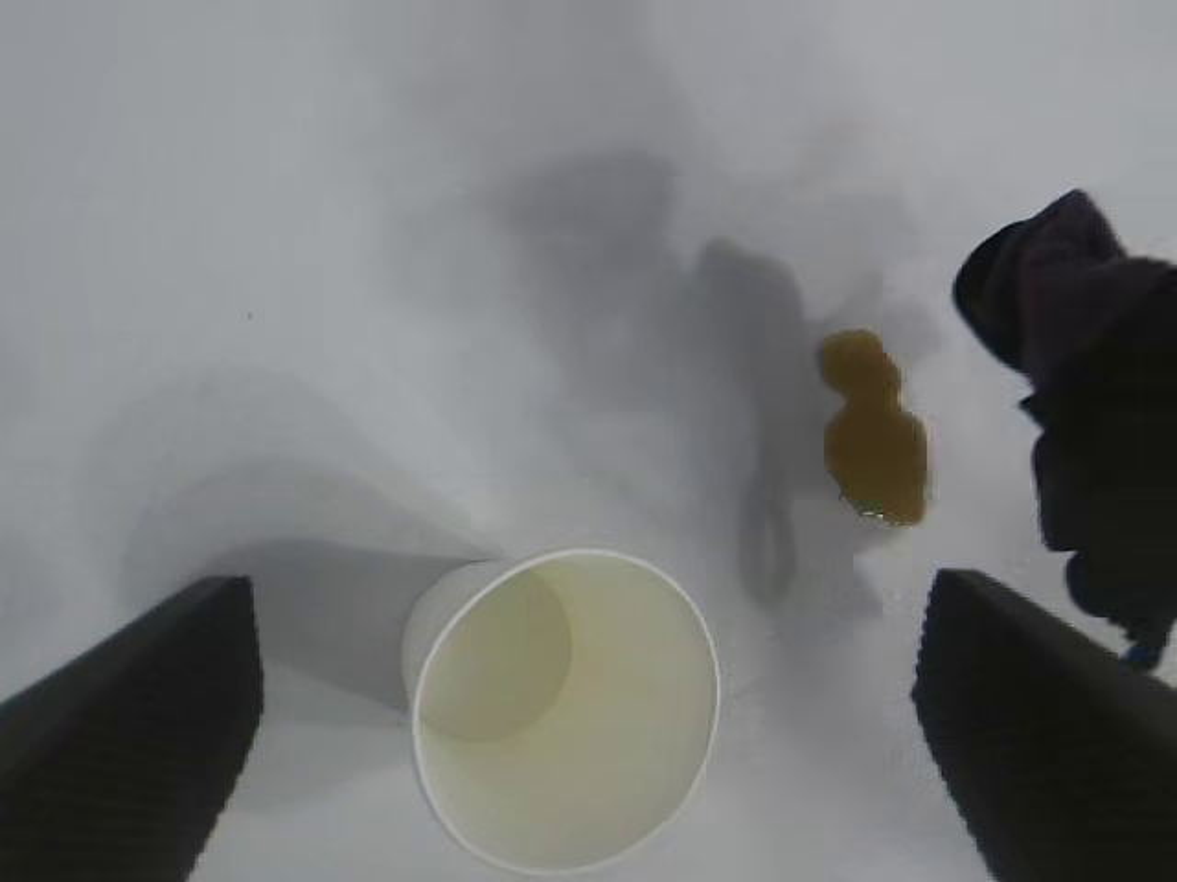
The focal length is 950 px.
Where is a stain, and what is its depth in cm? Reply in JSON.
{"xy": [874, 441], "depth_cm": 31.6}
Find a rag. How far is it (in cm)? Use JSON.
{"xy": [1085, 368], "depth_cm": 19.8}
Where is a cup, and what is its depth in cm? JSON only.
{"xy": [567, 708], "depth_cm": 26.6}
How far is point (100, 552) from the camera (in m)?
0.236
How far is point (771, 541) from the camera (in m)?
0.307
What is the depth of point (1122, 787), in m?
0.082
